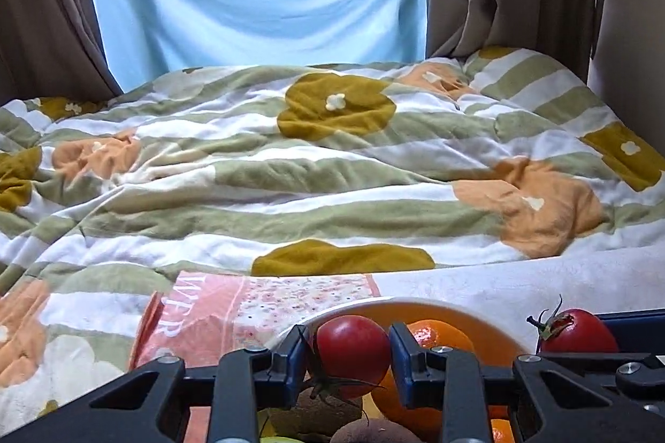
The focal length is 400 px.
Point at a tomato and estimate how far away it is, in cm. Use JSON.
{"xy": [351, 346], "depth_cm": 13.2}
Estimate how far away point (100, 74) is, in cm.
109.3
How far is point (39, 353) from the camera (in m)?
0.464
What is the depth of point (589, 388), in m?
0.078
